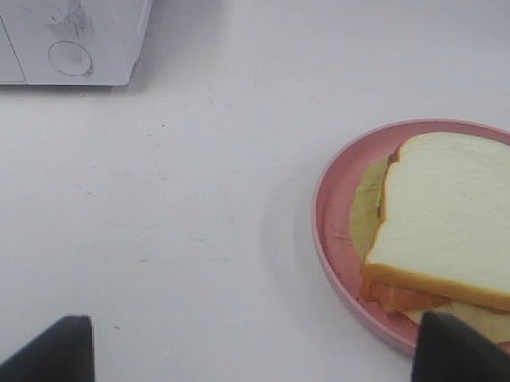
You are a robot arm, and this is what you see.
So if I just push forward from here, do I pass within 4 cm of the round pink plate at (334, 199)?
No
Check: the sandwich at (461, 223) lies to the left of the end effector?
No
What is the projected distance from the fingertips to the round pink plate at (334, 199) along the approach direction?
30.3 cm
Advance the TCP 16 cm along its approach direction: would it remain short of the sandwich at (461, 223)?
Yes
